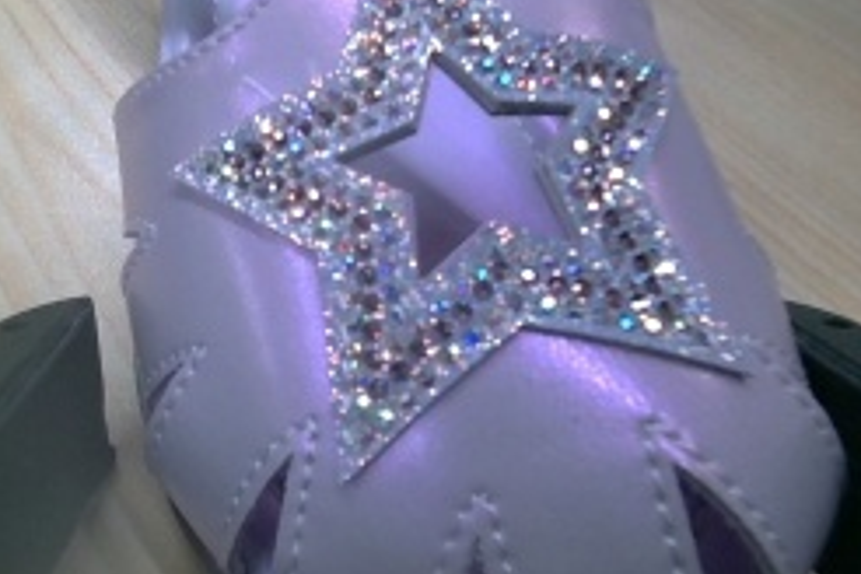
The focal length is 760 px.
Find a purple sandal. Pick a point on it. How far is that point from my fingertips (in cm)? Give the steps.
Where the fingertips would meet: at (405, 337), depth ≈ 11.2 cm
Purple sandal: at (491, 449), depth ≈ 5.5 cm
Ahead = object depth - fingertip depth = 5.5 - 11.2 = -5.7 cm
Right of the fingertips ≈ 0.2 cm
Down from the fingertips ≈ 0.5 cm
Total distance = sqrt(ahead^2 + right^2 + down^2) = sqrt((-5.7)^2 + 0.2^2 + 0.5^2) = 5.7 cm
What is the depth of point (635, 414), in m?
0.06
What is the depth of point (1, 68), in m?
0.14
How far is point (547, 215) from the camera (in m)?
0.06
